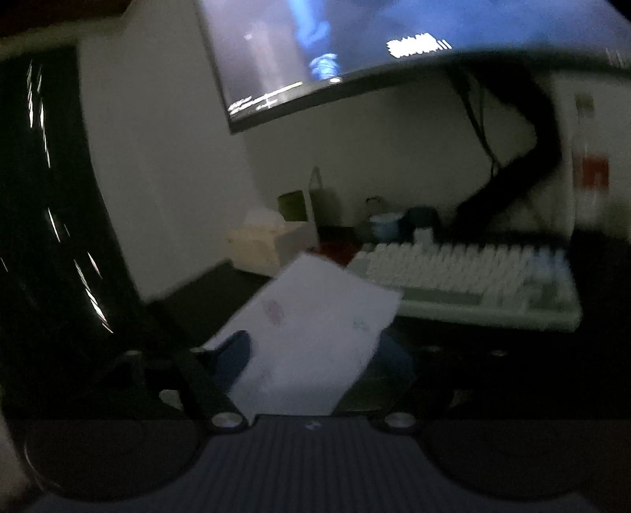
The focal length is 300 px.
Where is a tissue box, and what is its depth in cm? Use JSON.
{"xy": [268, 245], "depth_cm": 45.3}
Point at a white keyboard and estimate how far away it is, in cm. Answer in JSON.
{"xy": [473, 284], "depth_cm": 29.2}
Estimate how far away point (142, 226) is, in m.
0.96
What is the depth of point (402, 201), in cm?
56.9
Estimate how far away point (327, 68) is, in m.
0.28
